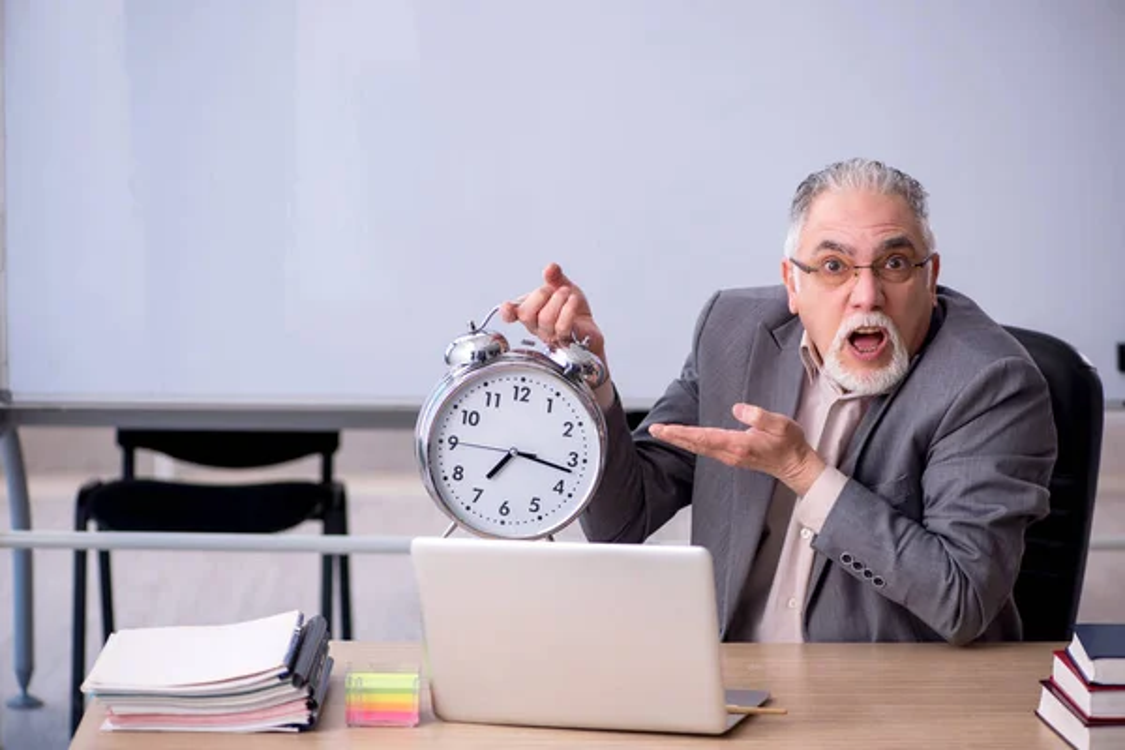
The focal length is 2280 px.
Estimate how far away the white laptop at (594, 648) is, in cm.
251.0
